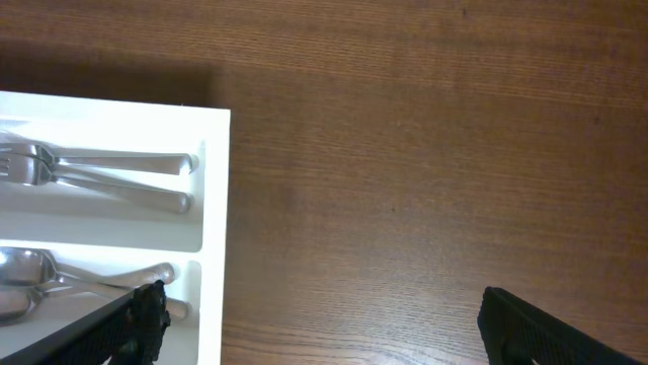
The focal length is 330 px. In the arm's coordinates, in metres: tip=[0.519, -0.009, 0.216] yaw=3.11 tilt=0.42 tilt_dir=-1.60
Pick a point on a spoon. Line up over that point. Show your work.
Spoon: pixel (27, 269)
Going straight down, the gripper lands at: (322, 216)
Gap right in the image ≈ -0.275 m
Gap up in the image ≈ -0.051 m
Image right, in the arm's axes = (cos(yaw), sin(yaw)) = (cos(3.11), sin(3.11)) = (-1.000, 0.032)
Image up, in the arm's axes = (-sin(yaw), cos(yaw)) = (-0.032, -1.000)
Move = gap right * image right + gap up * image up = -0.275 * (-1.000, 0.032) + (-0.051) * (-0.032, -1.000) = (0.277, 0.042) m
Target = tip + move = (0.519, -0.009) + (0.277, 0.042) = (0.796, 0.033) m
Length of the move = sqrt(0.277^2 + 0.042^2) = 0.280 m
Lined up before the move (within 0.02 m)? 0.280 >= 0.02, so no
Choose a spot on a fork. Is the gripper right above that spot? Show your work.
Fork: pixel (23, 170)
Going straight down, the gripper lands at: (322, 216)
Gap right in the image ≈ -0.275 m
Gap up in the image ≈ 0.041 m
Image right, in the arm's axes = (cos(yaw), sin(yaw)) = (cos(3.11), sin(3.11)) = (-1.000, 0.032)
Image up, in the arm's axes = (-sin(yaw), cos(yaw)) = (-0.032, -1.000)
Move = gap right * image right + gap up * image up = -0.275 * (-1.000, 0.032) + 0.041 * (-0.032, -1.000) = (0.274, -0.050) m
Target = tip + move = (0.519, -0.009) + (0.274, -0.050) = (0.793, -0.059) m
Length of the move = sqrt(0.274^2 + (-0.050)^2) = 0.279 m
Lined up (within 0.02 m)? 0.279 >= 0.02, so no
